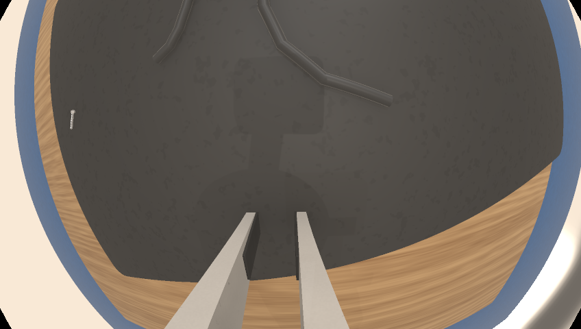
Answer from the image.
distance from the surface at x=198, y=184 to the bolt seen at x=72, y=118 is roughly 16.2 centimeters
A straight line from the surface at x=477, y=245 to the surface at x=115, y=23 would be 37.7 centimeters long.
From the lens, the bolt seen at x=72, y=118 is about 10.7 centimeters away.
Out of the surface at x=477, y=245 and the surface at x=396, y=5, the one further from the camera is the surface at x=477, y=245.
